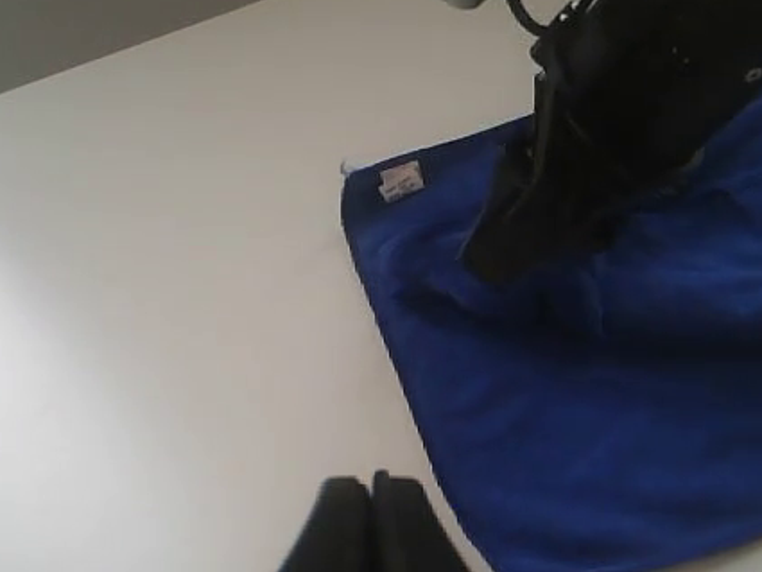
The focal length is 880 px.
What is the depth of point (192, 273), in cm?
53.4
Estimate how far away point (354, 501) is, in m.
0.107
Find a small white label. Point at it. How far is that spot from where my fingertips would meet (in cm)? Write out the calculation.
Where the fingertips would meet: pixel (369, 541), depth ≈ 12.0 cm
Small white label: pixel (402, 183), depth ≈ 52.3 cm
Forward = object depth − fingertip depth = 52.3 − 12.0 = 40.3 cm
Right of the fingertips ≈ 2.5 cm
Down from the fingertips ≈ -10.5 cm
Straight-line distance = √(forward² + right² + down²) = √(40.3² + 2.5² + (-10.5)²) = 41.7 cm
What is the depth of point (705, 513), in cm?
35.1
